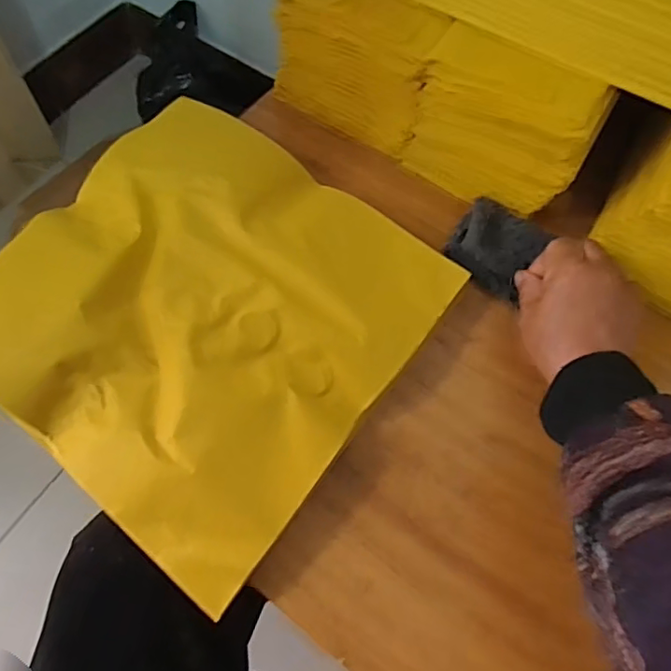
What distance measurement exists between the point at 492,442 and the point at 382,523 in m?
0.097

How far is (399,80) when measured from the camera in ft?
1.353

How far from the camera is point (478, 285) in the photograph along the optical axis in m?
0.448

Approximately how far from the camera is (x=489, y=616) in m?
0.361

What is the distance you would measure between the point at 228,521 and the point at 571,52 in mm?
385

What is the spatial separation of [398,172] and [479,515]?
11.52 inches

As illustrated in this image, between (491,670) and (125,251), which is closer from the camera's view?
(491,670)

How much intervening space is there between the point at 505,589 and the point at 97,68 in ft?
3.583

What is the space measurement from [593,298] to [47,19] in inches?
38.40

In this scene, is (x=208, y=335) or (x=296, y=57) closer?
(x=208, y=335)

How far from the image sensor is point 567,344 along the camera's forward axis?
1.229ft

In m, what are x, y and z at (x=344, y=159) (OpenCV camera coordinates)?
(0.007, -0.165, 0.500)

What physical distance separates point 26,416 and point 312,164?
1.037 ft

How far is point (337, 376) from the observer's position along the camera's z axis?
389 mm

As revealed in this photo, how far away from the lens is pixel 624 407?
0.327m

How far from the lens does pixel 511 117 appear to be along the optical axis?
1.266 feet

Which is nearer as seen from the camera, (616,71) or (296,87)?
(616,71)

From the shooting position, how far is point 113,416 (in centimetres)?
35.7

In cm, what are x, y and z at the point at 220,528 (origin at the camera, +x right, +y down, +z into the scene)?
(-7.1, 11.6, 33.8)

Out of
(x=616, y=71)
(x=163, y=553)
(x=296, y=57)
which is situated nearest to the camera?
(x=163, y=553)

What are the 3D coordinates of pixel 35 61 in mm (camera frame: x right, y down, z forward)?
(-517, -471, 862)

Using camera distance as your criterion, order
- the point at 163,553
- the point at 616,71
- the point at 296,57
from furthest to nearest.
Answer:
the point at 296,57, the point at 616,71, the point at 163,553

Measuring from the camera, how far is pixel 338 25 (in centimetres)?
39.6
